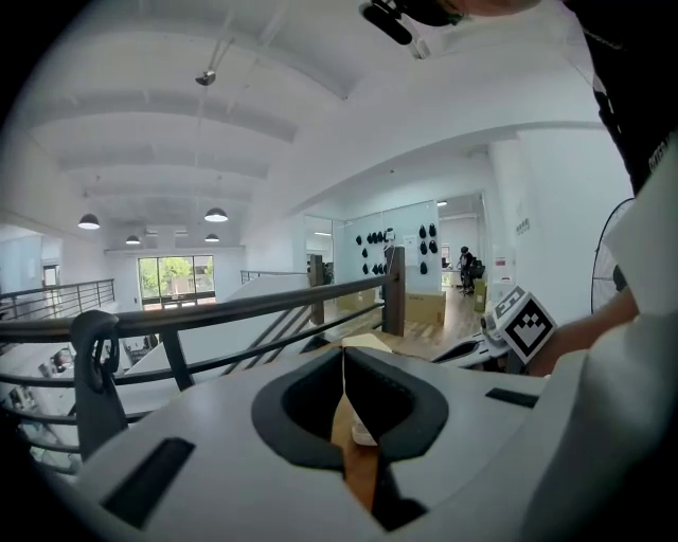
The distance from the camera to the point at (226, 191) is 3.61m.
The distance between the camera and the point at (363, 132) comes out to 1.50m.
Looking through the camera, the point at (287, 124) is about 2.26m away.
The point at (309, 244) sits 4.35m from the camera.
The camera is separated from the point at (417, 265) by 3.04m.
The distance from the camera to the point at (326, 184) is 2.01m.
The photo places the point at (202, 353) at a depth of 1.28m.
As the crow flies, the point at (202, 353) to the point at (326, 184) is 2.53m.
